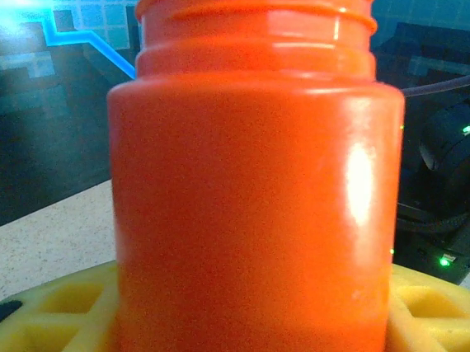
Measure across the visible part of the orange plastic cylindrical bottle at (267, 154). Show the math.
Physical size ≈ 4.9 cm
Opposite edges: (111, 154), (399, 154)
Size in pixels = 399 - 111 = 288 px
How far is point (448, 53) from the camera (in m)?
0.548
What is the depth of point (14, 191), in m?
0.472
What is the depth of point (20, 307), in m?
0.060
